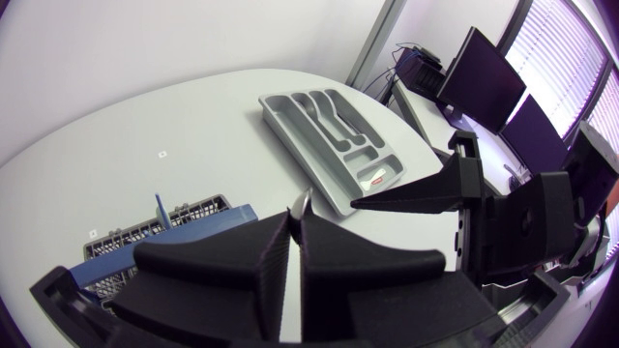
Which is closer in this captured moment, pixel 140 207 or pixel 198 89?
pixel 140 207

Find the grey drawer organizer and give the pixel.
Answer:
(334, 136)

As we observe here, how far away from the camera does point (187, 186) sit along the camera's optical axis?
0.386m

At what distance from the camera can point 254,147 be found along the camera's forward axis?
503mm

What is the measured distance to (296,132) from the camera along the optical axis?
572mm

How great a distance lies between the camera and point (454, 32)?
130.5cm

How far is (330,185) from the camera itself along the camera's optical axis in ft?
1.617

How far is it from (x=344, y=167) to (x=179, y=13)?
0.597 metres

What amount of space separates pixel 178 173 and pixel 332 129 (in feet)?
1.400

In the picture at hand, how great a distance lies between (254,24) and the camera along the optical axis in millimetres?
628

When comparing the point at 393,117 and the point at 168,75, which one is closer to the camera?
the point at 168,75

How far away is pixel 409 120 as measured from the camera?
40.31 inches

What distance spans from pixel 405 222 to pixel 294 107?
0.411m

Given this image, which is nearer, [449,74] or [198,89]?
[198,89]

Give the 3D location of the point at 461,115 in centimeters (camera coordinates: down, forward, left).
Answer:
(-27.4, 112.7, -105.0)

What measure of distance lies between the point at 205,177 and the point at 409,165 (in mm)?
585

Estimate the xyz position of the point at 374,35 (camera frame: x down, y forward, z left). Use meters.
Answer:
(-0.475, 0.721, -0.288)

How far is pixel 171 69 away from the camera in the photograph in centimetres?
54.6

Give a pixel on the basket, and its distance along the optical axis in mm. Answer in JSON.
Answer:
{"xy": [165, 232], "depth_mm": 132}
